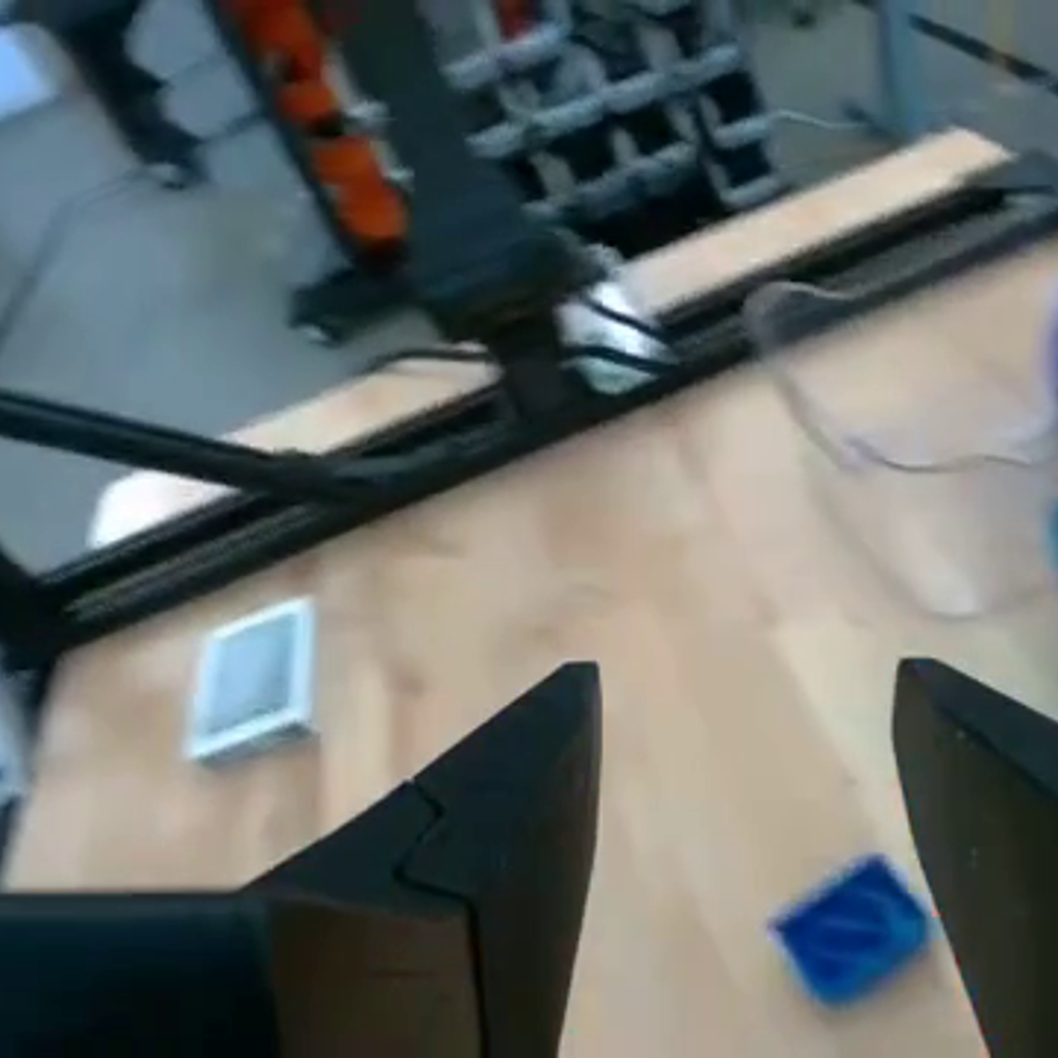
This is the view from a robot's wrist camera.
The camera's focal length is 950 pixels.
- What's the range from the camera to the blue brick near x=850, y=924?
- 33.1 cm
- Measure the width of the blue brick near x=850, y=924 from the image.
- 4.6 cm
